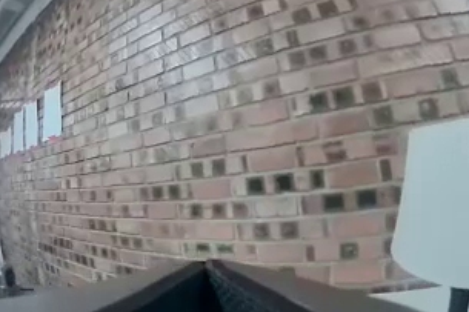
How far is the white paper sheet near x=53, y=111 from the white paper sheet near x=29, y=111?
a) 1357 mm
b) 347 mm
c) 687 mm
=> b
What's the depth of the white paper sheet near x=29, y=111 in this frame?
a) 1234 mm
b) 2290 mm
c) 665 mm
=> a
